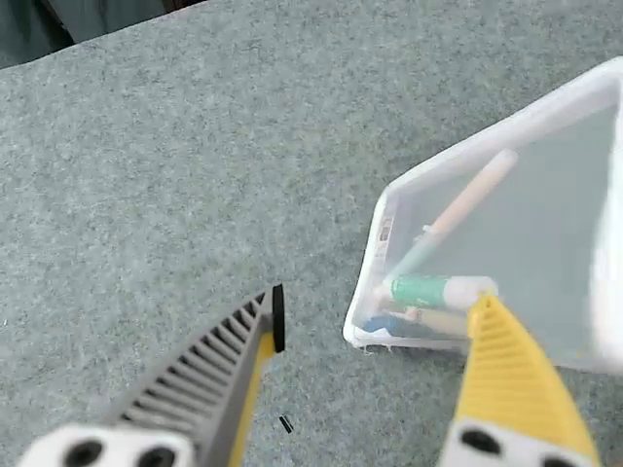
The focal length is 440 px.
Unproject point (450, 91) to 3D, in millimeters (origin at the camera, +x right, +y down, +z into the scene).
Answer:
(132, -120, 393)

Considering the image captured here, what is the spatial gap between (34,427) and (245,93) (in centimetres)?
31.1

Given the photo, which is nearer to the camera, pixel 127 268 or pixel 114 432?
pixel 114 432

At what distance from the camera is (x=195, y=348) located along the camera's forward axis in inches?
4.04

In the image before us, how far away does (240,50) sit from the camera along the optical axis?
0.416 meters

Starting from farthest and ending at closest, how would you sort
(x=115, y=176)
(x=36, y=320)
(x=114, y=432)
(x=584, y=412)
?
(x=115, y=176)
(x=36, y=320)
(x=584, y=412)
(x=114, y=432)

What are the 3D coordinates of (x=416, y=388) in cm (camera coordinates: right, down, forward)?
(8.2, 11.5, 31.7)

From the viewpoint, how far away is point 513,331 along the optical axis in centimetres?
11.0

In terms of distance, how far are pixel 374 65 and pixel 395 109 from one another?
0.162ft

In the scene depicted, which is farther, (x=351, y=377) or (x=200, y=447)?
(x=351, y=377)

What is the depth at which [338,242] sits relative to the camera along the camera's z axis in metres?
0.353

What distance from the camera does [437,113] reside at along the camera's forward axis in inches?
15.22

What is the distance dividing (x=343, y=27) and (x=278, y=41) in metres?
0.062

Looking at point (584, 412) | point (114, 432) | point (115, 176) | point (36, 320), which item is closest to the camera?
point (114, 432)

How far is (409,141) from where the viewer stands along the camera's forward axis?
1.244 feet

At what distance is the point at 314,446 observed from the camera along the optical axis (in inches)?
12.11

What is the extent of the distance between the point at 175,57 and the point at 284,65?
4.05 inches

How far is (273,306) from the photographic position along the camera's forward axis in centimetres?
12.2

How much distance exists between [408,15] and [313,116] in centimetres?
14.1

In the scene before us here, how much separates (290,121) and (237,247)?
0.123 metres

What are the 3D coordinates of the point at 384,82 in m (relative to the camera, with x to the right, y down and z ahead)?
(0.074, -0.131, 0.399)

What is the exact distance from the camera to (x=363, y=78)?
1.315 feet

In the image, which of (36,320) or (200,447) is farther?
(36,320)
